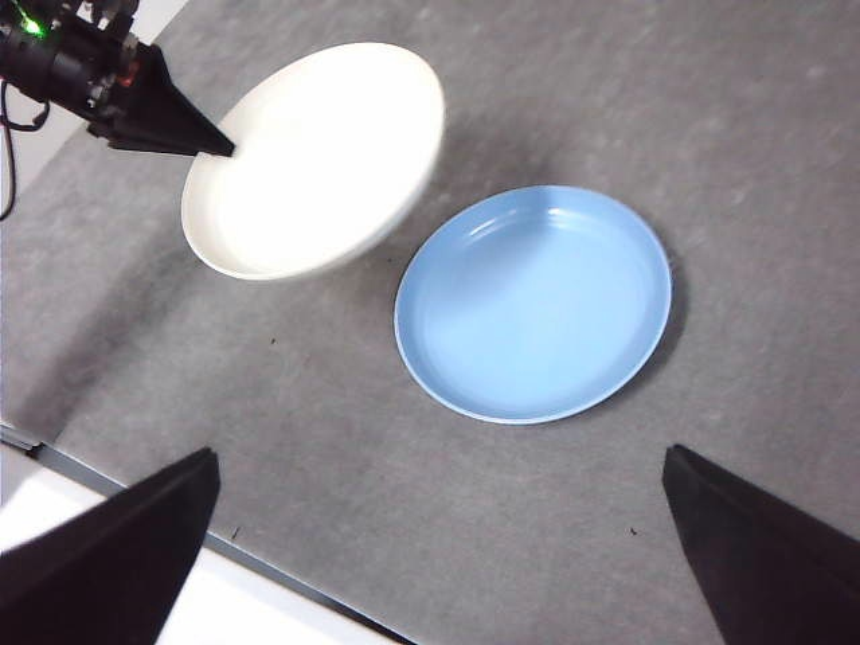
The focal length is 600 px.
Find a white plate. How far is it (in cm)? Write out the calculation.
Location: (336, 135)
Edge pixels: (193, 246), (439, 82)
Span in the image = sqrt((439 - 193)^2 + (246 - 82)^2) = 296 px
True span: about 19.4 cm
Distance from the camera = focal length * true span / span in the image = 600 * 19.4 / 296 = 39.3 cm
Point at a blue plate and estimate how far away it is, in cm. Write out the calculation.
Location: (532, 305)
Edge pixels: (408, 368), (659, 242)
Span in the image = sqrt((659 - 408)^2 + (368 - 242)^2) = 281 px
True span: about 19.9 cm
Distance from the camera = focal length * true span / span in the image = 600 * 19.9 / 281 = 42.5 cm
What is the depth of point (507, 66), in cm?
60.0
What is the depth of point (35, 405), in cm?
56.2
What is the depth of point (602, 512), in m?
0.372
